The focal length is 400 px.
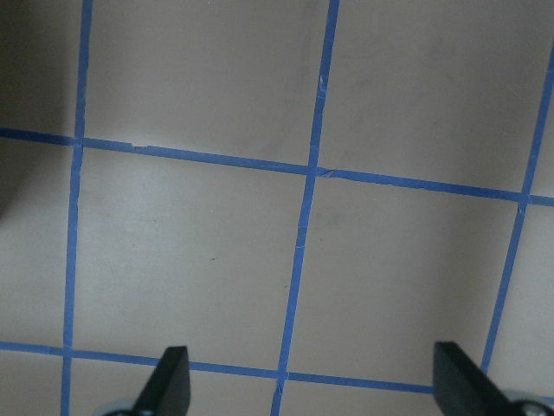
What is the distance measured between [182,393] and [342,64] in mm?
368

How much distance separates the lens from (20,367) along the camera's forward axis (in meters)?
0.463

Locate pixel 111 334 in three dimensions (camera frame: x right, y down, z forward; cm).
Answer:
(-19.2, 14.4, 46.0)

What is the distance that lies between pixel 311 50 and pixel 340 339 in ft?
1.058

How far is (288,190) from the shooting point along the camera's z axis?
44.0cm

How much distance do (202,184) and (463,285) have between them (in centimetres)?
31.8

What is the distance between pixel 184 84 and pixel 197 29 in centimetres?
5.6

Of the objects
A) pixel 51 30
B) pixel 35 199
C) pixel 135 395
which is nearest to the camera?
pixel 51 30

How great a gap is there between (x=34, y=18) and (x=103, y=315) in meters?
0.321

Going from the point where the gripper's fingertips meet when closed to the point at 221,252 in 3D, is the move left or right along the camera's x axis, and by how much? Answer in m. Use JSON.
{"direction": "left", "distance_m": 0.076}

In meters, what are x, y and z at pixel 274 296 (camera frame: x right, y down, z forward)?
(-0.005, 0.101, 0.459)

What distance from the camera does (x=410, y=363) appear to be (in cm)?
47.8

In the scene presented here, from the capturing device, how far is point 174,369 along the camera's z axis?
0.129 meters

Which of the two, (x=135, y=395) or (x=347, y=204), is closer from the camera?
(x=347, y=204)

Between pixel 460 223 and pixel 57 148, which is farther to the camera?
pixel 460 223

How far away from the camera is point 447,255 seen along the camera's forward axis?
18.01 inches

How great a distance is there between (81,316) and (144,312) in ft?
0.234

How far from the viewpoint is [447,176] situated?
0.443 m

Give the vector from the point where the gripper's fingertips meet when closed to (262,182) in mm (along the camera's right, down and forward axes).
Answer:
(-29, -85, 277)

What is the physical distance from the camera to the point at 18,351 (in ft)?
1.509

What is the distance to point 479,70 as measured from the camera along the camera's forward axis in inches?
16.73

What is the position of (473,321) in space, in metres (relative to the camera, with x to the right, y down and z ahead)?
(0.229, 0.134, 0.472)

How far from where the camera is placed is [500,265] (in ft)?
1.514

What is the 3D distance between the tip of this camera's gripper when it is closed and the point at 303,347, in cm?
32.8

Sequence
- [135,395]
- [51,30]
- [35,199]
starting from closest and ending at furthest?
[51,30] < [35,199] < [135,395]

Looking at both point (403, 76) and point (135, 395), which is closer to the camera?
point (403, 76)

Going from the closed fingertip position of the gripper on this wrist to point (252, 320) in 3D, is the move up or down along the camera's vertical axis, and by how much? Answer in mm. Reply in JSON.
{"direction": "down", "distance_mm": 71}
